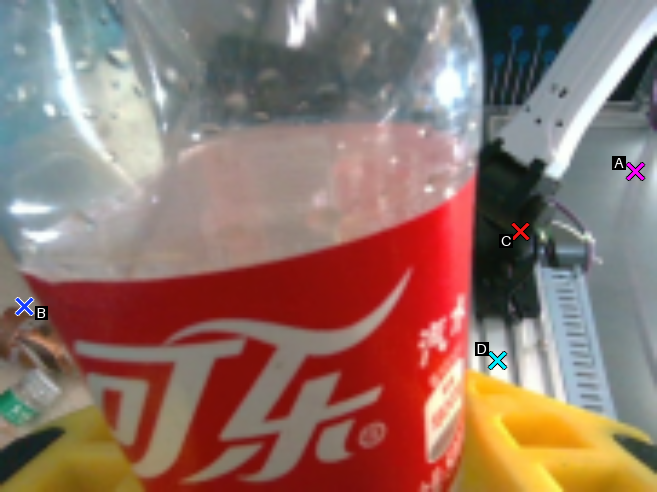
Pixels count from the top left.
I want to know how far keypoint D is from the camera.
0.424 metres

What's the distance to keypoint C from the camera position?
0.400 metres

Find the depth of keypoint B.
0.555 metres

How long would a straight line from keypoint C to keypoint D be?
0.140 metres

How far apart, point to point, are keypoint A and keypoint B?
0.883 metres

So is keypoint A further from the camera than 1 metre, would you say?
No

